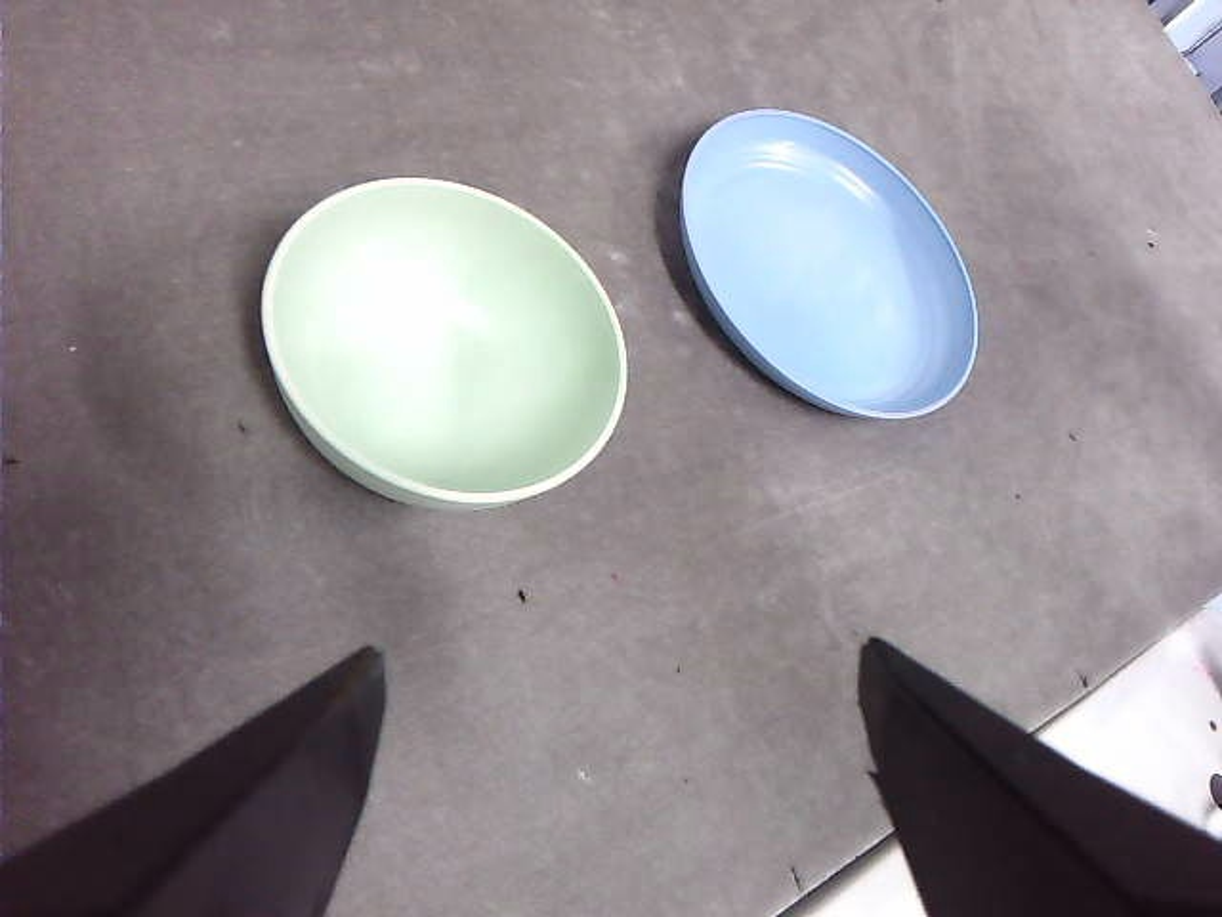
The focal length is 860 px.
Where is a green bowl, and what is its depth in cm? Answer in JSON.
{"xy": [443, 339], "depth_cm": 37.4}
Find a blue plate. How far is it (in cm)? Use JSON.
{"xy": [829, 272], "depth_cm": 50.9}
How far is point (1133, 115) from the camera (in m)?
0.792
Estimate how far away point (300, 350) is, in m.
0.321
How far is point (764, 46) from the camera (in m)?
0.578
